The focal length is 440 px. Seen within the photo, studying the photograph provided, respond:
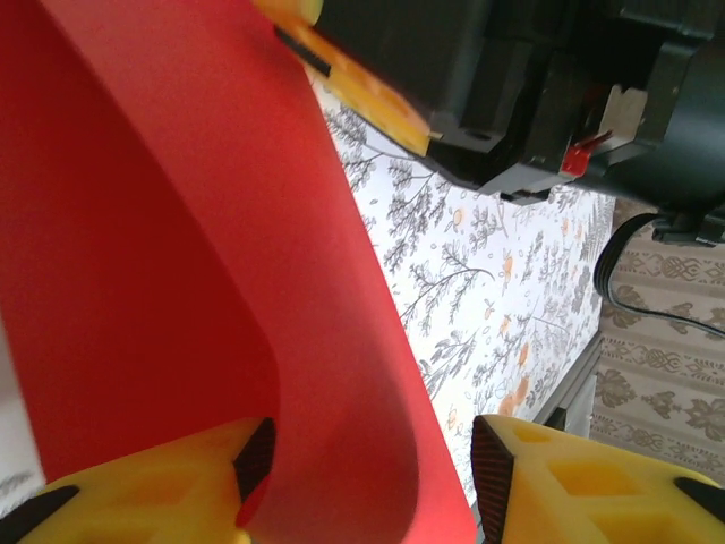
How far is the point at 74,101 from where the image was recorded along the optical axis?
0.329ft

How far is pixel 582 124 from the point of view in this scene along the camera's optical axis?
0.090 metres

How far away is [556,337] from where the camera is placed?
0.467 metres

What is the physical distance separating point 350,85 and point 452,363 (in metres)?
0.194

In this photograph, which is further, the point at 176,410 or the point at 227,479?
the point at 176,410

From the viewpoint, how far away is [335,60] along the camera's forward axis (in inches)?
4.23

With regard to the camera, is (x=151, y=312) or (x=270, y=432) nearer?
(x=270, y=432)

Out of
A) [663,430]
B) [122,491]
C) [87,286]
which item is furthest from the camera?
[663,430]

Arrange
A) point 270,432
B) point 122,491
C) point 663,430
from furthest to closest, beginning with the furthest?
point 663,430
point 270,432
point 122,491

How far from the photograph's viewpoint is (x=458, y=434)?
30.5 centimetres

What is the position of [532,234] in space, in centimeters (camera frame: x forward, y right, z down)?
(35.6, 13.5, -3.1)

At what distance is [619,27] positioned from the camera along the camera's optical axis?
0.270 feet

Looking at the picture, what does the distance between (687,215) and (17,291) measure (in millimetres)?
170

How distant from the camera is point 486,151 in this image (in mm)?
108

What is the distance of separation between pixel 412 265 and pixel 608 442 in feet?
2.230

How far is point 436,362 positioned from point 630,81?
0.649 ft

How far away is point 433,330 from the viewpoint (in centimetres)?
25.2

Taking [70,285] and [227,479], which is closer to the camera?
[227,479]

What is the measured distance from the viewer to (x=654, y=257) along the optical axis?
60.9cm

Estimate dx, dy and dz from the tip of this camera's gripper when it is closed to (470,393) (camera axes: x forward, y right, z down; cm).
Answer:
(21.8, 7.2, 5.1)

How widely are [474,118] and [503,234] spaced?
0.227 m

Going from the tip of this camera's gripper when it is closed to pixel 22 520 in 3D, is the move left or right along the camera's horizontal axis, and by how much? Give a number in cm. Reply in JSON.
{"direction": "left", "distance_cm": 4.6}

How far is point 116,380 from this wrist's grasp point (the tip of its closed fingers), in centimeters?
7.2

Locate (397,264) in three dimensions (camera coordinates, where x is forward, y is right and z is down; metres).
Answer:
(0.213, 0.015, -0.004)

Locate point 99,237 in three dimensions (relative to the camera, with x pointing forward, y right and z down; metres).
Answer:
(0.112, -0.068, -0.009)

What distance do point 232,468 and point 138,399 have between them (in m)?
0.064

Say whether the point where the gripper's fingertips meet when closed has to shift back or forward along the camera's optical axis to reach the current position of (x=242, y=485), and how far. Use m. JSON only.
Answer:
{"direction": "back", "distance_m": 0.020}
